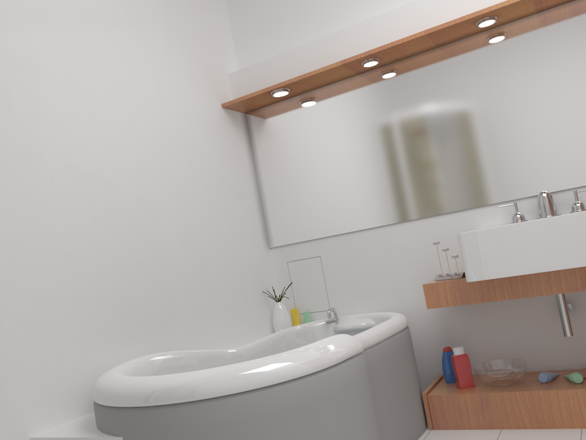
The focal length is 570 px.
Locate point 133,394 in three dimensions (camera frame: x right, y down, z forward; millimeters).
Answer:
(-487, 533, 1711)

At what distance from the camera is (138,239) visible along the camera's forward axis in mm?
2599

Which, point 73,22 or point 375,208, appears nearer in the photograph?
point 73,22

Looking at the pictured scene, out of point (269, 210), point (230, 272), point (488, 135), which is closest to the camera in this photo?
point (488, 135)

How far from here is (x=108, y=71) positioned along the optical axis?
2.64 meters

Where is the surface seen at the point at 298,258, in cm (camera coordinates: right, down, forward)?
(3, 24, 352)

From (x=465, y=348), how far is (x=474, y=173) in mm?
934

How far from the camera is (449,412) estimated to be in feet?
8.99

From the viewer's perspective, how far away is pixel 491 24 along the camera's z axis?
2838 millimetres

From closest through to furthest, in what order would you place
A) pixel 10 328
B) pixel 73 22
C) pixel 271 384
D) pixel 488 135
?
pixel 271 384 < pixel 10 328 < pixel 73 22 < pixel 488 135

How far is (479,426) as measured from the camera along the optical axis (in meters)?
2.68

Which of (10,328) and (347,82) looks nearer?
(10,328)

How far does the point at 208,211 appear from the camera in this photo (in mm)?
3119

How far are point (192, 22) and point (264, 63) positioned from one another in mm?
484

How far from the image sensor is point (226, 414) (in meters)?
1.64

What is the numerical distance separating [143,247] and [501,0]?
2.10 metres

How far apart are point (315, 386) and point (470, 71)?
6.56ft

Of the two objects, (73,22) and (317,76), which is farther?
(317,76)

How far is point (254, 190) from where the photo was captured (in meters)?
3.59

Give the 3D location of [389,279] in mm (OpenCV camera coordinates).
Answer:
(553, 339, 3243)

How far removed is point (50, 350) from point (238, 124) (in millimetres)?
1915

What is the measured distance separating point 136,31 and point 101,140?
702mm

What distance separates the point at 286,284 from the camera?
3.56 meters
